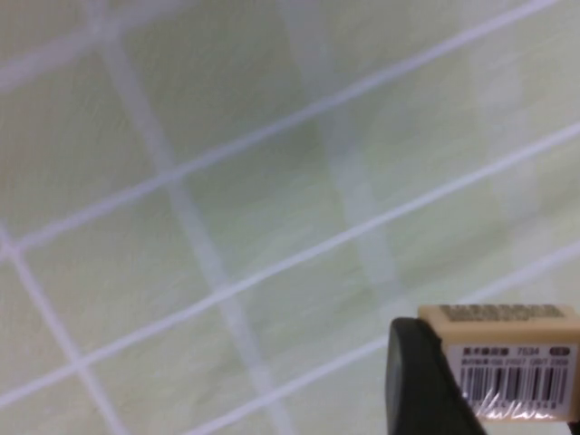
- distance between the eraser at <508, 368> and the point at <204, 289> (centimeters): 10.5
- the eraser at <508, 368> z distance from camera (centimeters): 10.4
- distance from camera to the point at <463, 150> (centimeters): 18.7
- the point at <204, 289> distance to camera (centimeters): 18.3
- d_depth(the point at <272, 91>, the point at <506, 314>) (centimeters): 5.9
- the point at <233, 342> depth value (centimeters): 18.9
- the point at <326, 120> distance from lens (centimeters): 17.6
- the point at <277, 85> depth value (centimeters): 17.0
